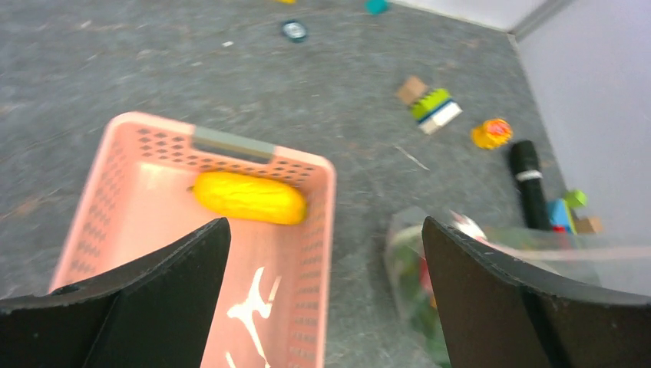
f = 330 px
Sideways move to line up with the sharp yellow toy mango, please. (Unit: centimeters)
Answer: 8.6 cm left or so.
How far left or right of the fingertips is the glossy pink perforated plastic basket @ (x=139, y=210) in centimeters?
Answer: Close to 19.5 cm left.
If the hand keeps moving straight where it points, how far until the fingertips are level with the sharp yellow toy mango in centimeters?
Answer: About 12.9 cm.
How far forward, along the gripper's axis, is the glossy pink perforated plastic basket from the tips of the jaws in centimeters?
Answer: Looks like 11.6 cm.
